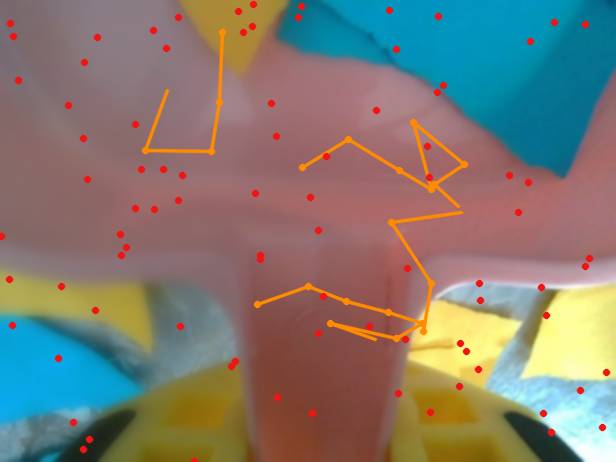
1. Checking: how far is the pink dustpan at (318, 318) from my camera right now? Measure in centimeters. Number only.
5.5
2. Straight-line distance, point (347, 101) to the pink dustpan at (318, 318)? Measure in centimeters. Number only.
4.4
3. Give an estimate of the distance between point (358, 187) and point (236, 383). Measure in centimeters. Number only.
4.5
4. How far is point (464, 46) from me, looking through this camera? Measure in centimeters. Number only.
7.1
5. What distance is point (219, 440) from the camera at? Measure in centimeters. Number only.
5.9
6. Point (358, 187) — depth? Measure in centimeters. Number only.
7.5
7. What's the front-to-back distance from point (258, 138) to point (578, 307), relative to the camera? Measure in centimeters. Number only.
4.6
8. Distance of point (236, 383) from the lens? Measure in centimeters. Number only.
7.3
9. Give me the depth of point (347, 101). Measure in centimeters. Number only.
7.5
